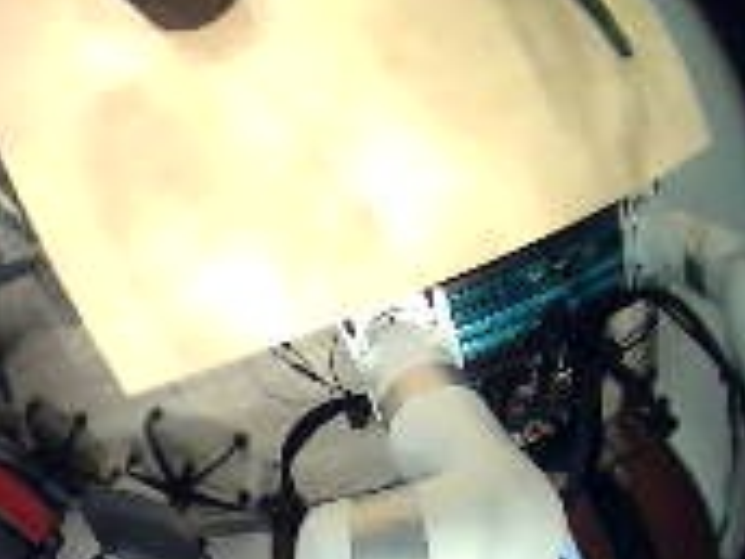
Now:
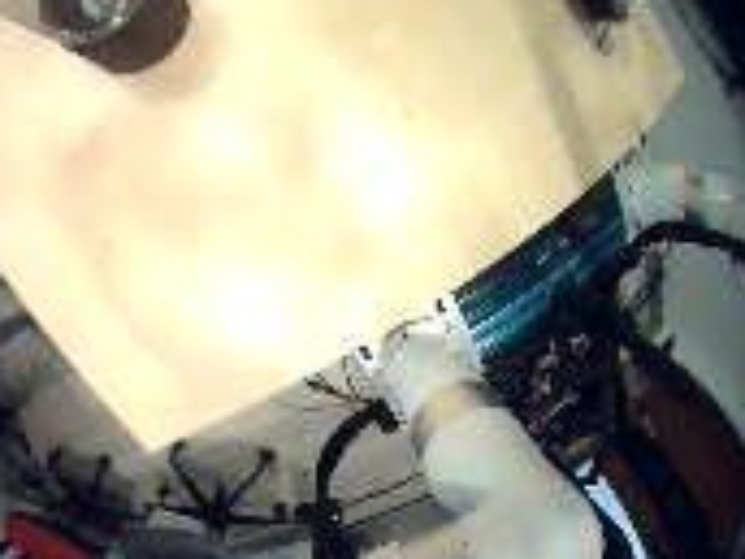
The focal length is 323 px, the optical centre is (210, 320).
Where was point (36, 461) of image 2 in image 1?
[14, 410]
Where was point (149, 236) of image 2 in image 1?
[166, 180]
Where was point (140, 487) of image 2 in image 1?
[111, 452]
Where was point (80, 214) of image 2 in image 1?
[105, 151]
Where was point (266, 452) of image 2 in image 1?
[240, 437]
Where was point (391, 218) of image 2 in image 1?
[394, 201]
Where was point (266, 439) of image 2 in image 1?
[242, 423]
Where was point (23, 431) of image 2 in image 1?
[6, 377]
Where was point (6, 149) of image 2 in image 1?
[47, 83]
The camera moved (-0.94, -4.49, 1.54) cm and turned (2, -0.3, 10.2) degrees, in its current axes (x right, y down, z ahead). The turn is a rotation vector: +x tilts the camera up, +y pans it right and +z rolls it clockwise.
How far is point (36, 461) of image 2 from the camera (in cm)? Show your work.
Match in image 1: (14, 410)
Lens distortion: too large to triangulate
Depth by eye ≈ 173.6 cm
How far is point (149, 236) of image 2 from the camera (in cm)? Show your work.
Match in image 1: (166, 180)
Lens distortion: too large to triangulate
Depth by eye ≈ 33.9 cm
